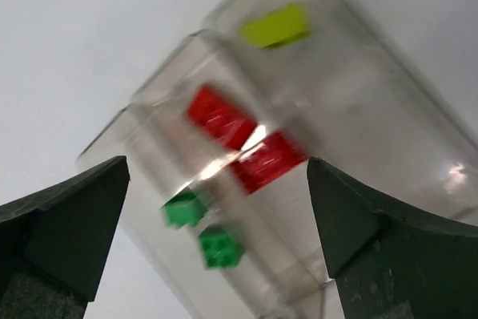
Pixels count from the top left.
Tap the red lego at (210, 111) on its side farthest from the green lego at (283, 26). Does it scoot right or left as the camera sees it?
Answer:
right
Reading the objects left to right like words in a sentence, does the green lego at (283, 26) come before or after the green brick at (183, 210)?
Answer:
after
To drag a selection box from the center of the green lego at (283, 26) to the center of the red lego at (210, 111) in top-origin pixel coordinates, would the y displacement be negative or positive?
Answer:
positive
